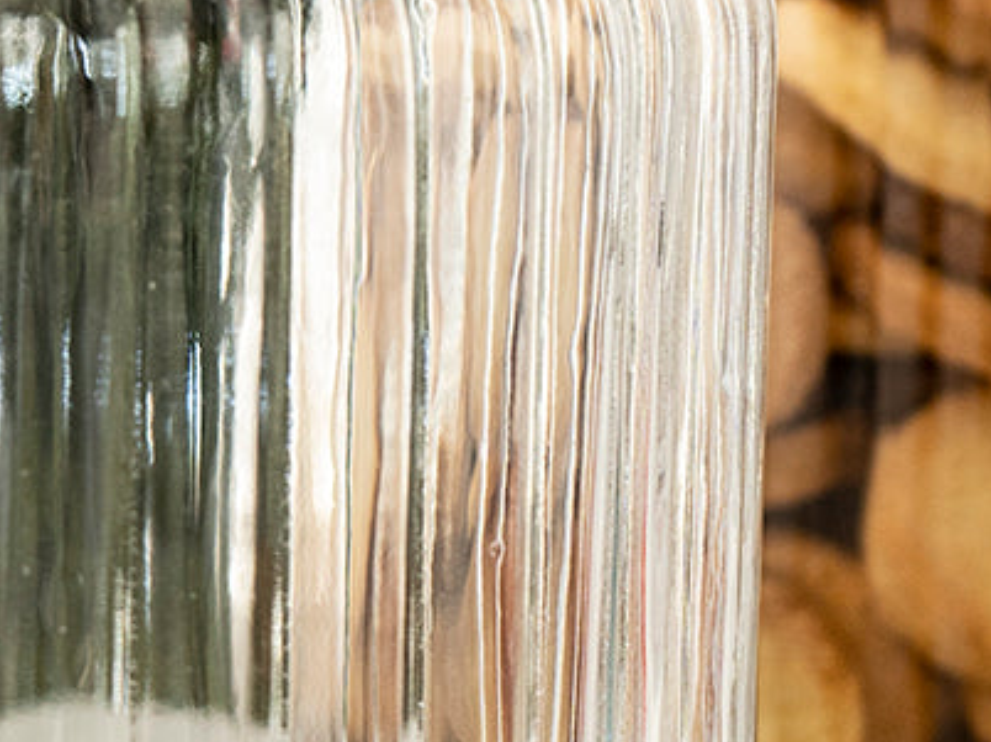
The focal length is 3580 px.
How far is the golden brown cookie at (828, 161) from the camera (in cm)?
63.2
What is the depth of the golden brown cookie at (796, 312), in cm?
63.2
